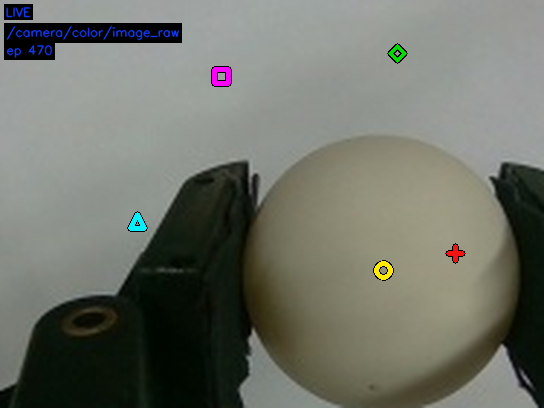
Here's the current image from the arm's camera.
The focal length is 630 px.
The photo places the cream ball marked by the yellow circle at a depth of 81 millimetres.
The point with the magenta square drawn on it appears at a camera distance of 252 millimetres.
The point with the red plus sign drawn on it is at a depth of 83 millimetres.
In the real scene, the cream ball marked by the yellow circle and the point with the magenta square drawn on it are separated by 184 millimetres, point to point.
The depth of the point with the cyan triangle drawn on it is 233 millimetres.
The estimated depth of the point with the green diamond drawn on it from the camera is 254 millimetres.
